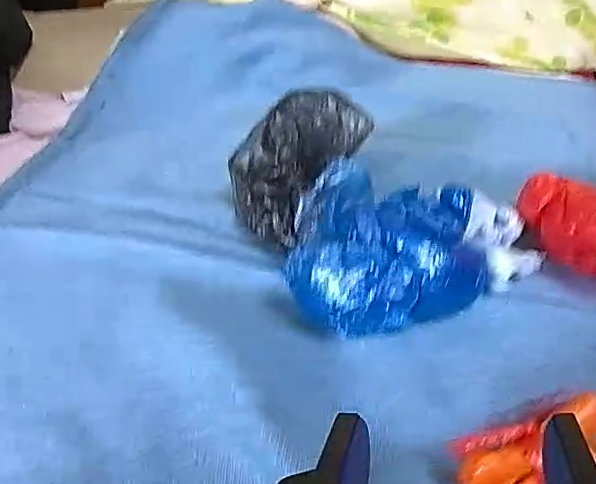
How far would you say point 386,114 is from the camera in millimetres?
576

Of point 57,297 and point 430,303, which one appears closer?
point 430,303

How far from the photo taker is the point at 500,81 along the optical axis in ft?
2.314

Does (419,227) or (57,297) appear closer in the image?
(419,227)

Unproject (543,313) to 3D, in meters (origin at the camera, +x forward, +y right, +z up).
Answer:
(0.305, 0.144, -0.042)

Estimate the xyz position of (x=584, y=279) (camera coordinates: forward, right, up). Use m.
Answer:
(0.328, 0.185, -0.023)

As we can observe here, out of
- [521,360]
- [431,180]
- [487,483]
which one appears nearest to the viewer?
[487,483]

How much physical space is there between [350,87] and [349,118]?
34.1 centimetres

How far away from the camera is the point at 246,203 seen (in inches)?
15.33

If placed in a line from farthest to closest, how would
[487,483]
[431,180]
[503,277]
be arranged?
[431,180] → [503,277] → [487,483]

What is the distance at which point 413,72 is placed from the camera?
0.732m

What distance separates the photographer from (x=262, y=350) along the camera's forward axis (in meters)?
0.301

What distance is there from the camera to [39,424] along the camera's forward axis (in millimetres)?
263

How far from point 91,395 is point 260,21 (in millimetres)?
548

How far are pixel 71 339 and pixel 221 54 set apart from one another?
1.472 ft

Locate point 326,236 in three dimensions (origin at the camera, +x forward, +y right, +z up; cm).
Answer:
(29.9, 1.5, 0.3)

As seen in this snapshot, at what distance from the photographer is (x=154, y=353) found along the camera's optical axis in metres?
0.301

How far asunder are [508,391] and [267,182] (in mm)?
207

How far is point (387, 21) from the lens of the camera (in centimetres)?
85.7

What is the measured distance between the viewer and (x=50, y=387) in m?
0.283

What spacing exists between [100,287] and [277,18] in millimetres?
477

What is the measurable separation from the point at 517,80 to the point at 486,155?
307 mm
